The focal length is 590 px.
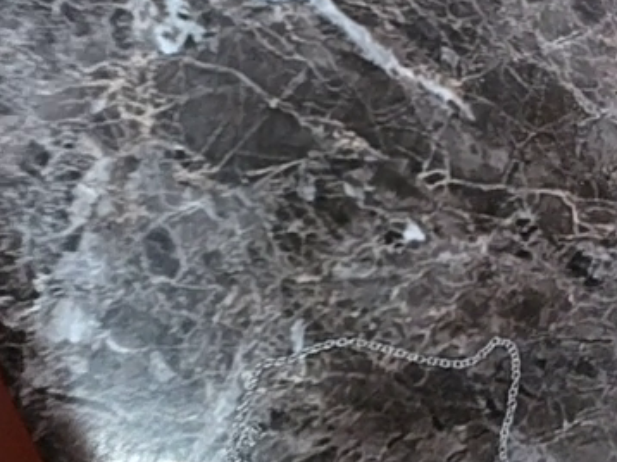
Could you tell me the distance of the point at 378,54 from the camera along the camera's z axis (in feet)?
0.381

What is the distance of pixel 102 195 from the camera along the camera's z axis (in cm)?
12.4

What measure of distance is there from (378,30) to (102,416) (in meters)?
0.103

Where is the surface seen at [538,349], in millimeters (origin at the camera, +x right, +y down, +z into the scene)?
(46, 24, 111)

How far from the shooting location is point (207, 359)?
12.1 cm

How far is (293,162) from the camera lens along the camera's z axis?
11.8 cm

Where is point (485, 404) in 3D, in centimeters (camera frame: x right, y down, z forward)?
(3.6, 3.5, 11.2)

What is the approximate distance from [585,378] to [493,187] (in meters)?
0.044

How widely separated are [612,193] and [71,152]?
117 millimetres

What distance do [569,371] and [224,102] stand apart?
0.090 metres

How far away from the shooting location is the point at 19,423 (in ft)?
0.408

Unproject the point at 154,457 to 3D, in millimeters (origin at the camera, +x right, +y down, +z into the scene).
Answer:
(-34, 51, 122)

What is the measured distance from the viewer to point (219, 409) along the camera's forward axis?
12.0 cm

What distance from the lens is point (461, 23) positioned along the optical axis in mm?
114

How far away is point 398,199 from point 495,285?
2.6 centimetres

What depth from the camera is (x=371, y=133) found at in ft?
0.382

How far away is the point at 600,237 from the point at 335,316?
56 millimetres

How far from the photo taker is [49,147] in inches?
4.98
